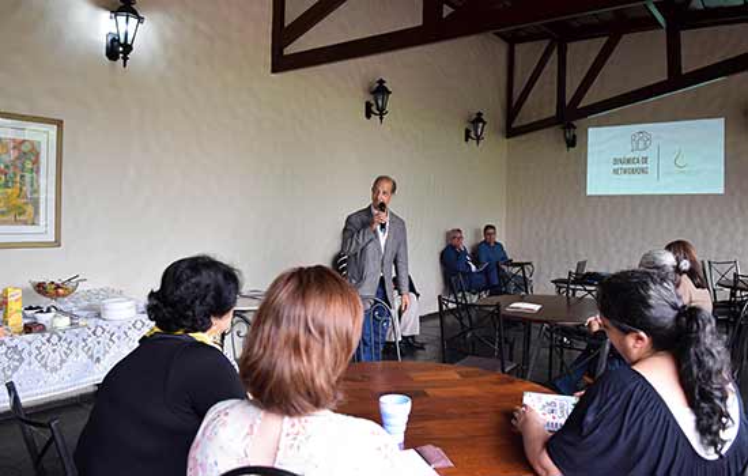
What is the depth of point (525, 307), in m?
4.31
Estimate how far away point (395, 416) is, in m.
1.53
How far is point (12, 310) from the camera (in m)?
2.92
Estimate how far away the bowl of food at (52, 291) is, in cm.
332.8
